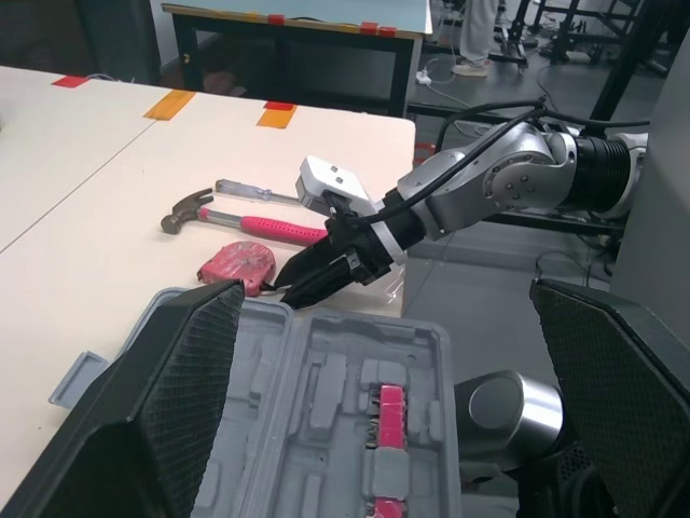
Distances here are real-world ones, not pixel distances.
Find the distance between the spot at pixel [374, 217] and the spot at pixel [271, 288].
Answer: 0.124 m
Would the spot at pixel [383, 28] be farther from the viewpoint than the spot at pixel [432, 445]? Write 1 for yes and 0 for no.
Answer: 1
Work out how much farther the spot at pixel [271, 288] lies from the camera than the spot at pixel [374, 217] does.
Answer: 0.064 m
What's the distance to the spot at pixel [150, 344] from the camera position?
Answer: 0.066 m
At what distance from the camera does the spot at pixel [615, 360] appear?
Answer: 0.071 m
